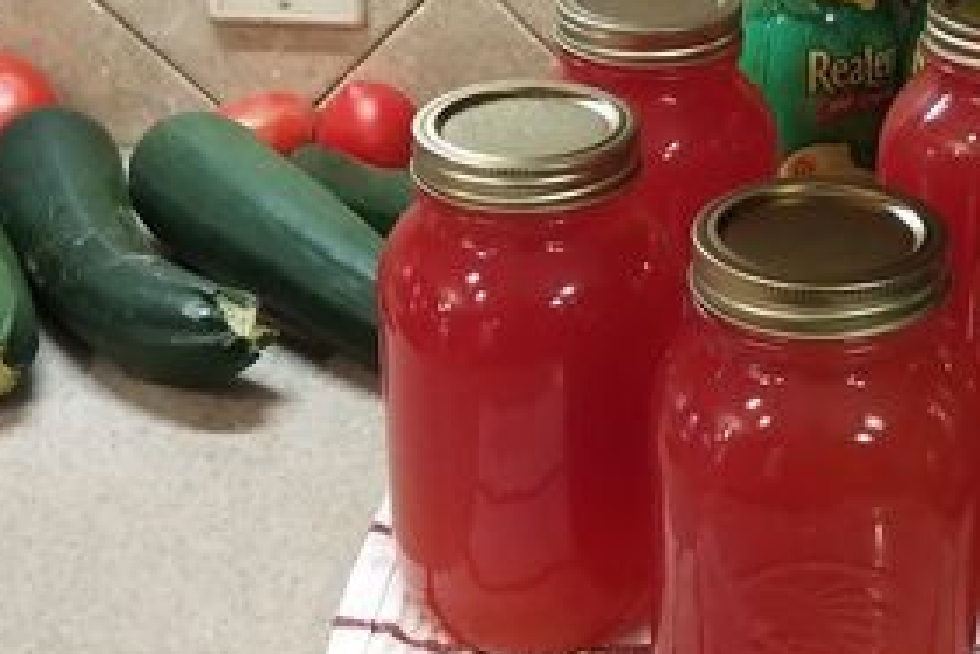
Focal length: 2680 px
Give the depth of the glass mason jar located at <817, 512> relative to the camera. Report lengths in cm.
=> 94.0 centimeters.
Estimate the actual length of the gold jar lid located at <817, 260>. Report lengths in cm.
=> 8.9 centimeters.
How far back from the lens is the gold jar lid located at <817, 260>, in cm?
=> 93.8 centimeters.
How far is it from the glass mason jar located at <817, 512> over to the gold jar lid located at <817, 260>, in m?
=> 0.089 meters.
